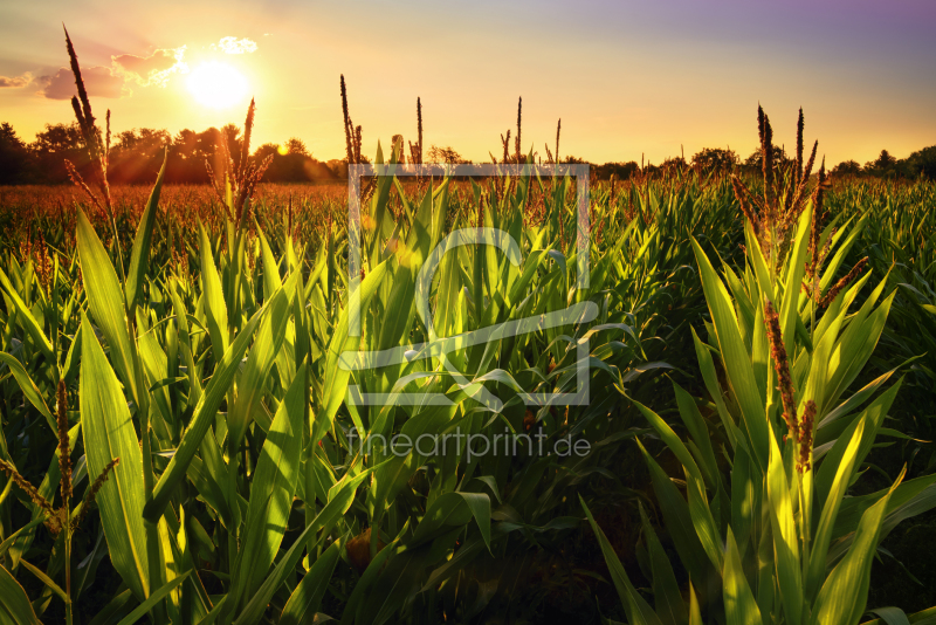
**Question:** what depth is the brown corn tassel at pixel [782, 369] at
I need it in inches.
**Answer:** ~28.2in

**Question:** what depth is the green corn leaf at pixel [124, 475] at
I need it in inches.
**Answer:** ~37.9in

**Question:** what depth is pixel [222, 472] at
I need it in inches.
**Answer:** ~47.7in

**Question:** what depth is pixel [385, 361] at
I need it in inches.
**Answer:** ~55.4in

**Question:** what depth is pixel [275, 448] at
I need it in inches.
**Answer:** ~42.3in

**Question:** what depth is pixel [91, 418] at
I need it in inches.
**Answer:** ~38.2in

